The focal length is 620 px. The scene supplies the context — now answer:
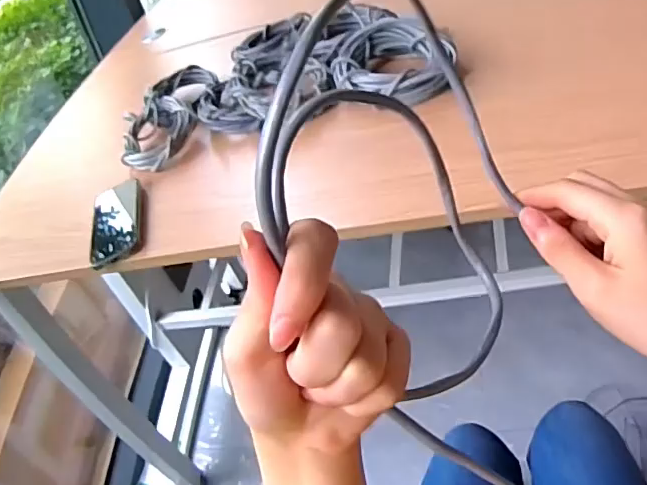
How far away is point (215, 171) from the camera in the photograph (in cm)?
79.5

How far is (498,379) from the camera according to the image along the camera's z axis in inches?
46.01

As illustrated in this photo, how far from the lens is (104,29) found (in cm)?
138.9

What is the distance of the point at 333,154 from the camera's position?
2.507 ft

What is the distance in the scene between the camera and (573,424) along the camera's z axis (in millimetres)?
610

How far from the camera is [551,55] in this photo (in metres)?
0.768

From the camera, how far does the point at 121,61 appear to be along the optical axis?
1.280m
